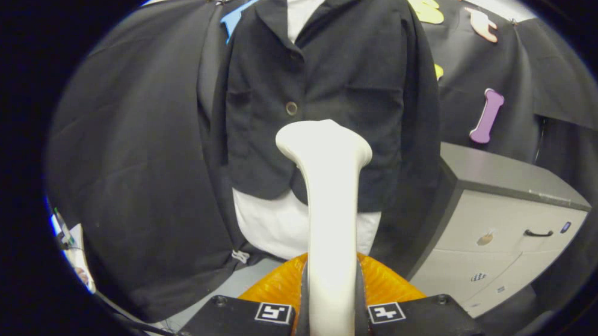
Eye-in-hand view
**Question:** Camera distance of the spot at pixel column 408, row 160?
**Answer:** About 31.3 cm.

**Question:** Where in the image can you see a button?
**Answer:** column 291, row 108

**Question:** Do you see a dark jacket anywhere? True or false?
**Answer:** True.

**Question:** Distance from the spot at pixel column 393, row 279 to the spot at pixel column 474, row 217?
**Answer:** About 26.8 cm.

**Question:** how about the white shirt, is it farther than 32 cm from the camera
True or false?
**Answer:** True.

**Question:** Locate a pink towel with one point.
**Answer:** I can't spot any pink towel.

